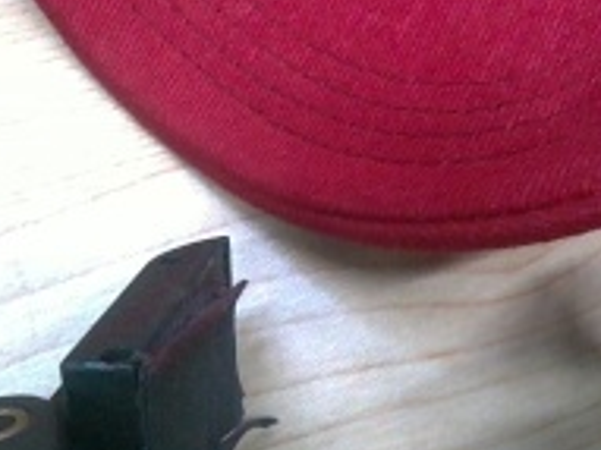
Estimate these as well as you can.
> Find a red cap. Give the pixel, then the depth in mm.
x=486, y=48, 131mm
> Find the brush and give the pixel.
not in this picture
